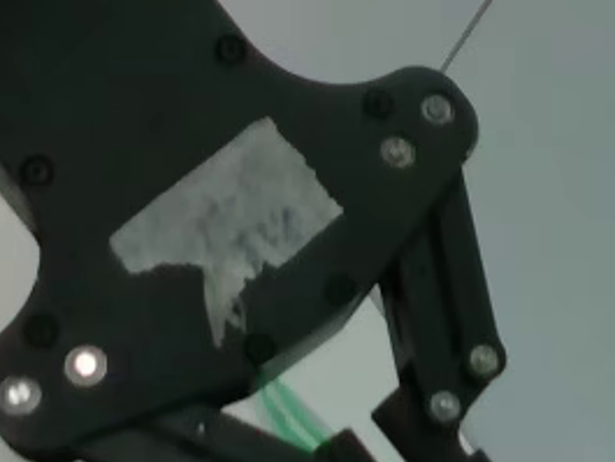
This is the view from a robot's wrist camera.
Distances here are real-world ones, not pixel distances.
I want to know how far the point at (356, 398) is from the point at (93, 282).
36.6 centimeters or so.

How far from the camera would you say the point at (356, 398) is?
I'd say 55.6 centimeters.

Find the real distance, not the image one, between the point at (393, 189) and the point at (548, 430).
The distance is about 37.2 centimeters.

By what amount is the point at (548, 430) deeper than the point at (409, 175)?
Close to 35.1 centimeters.

